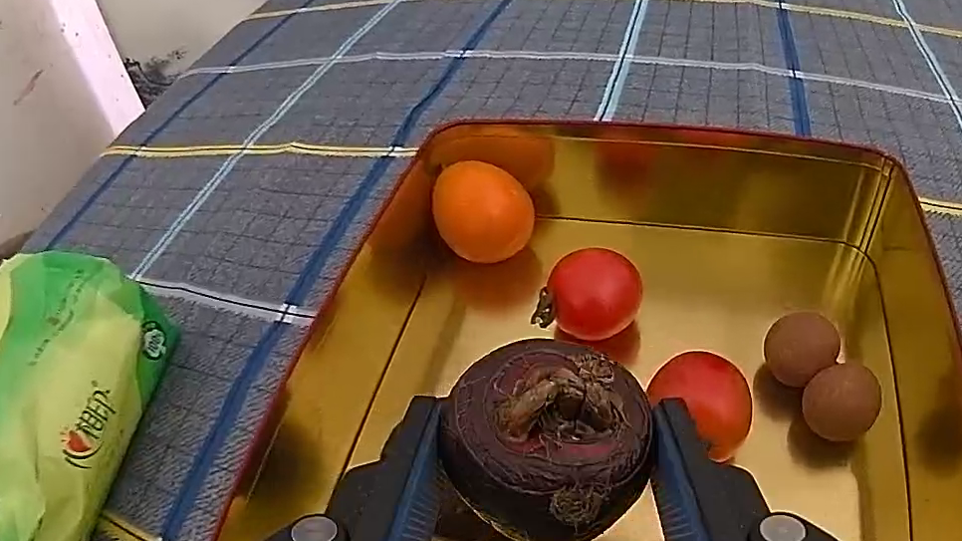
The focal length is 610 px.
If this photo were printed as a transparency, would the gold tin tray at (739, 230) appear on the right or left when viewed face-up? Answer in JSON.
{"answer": "right"}
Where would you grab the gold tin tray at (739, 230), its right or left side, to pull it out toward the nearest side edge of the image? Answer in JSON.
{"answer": "right"}
